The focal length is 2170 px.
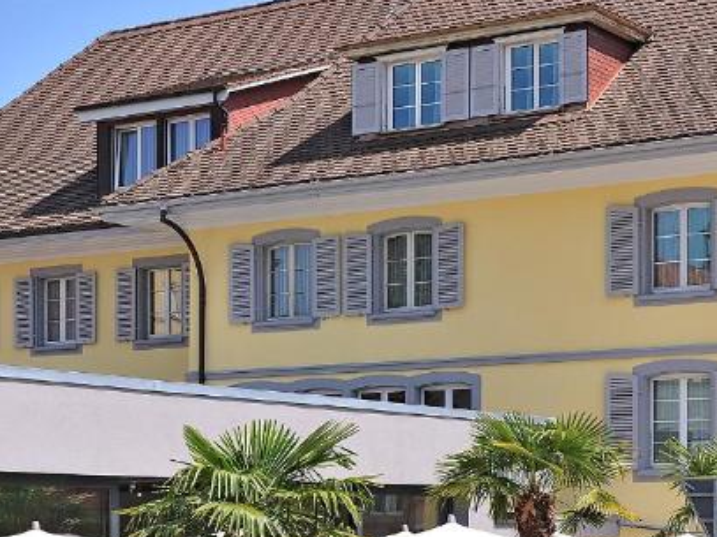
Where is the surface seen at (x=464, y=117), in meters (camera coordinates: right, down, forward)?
(1.62, -2.33, 33.62)

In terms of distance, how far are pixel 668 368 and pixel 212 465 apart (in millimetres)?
15689

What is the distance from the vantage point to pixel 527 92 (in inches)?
1311

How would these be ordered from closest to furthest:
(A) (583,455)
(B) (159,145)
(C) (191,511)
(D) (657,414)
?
(C) (191,511) < (A) (583,455) < (D) (657,414) < (B) (159,145)

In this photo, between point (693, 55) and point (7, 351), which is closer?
point (693, 55)

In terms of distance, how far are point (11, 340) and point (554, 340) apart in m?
11.2

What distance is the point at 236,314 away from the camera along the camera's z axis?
35665mm

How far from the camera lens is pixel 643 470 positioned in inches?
1249

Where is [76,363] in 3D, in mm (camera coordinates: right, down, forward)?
(-5007, 1688, 38403)

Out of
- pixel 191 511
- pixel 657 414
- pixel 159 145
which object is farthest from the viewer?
pixel 159 145

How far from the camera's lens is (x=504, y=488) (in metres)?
21.8

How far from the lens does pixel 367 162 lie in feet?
111

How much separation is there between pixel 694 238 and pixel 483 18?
5.86m

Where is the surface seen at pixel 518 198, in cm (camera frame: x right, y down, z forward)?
(241, -106, 3282)

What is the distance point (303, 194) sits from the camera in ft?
112

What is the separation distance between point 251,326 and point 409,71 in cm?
490

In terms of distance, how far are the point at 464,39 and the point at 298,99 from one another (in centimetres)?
437

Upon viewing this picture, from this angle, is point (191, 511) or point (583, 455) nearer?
point (191, 511)

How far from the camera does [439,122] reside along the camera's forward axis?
111 feet

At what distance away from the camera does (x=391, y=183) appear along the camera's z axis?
33.1m

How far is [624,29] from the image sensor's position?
33.4 m

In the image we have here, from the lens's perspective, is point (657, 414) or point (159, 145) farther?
point (159, 145)

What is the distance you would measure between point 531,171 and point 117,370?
9.26m
